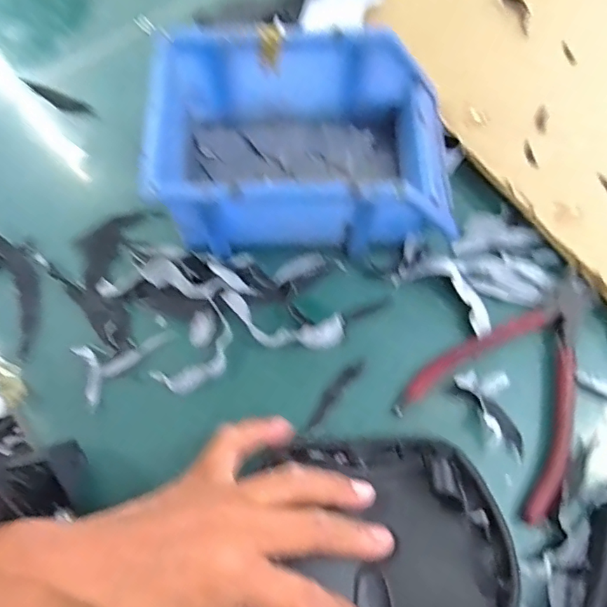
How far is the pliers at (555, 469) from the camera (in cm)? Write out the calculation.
Edge pixels: (573, 269), (528, 524)
True size parallel to the image plane ≈ 15.4 cm
Size in pixels = √((573 - 528)² + (524 - 269)²) = 259 px
Focal length ≈ 510 px
Distance from the camera = focal length × true size / size in pixels = 510 × 15.4 / 259 = 30.3 cm
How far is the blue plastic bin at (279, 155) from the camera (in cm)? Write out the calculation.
Edge pixels: (142, 141), (445, 143)
True size parallel to the image plane ≈ 18.9 cm
Size in pixels = √((445 - 142)² + (143 - 141)²) = 303 px
Distance from the camera = focal length × true size / size in pixels = 510 × 18.9 / 303 = 31.8 cm
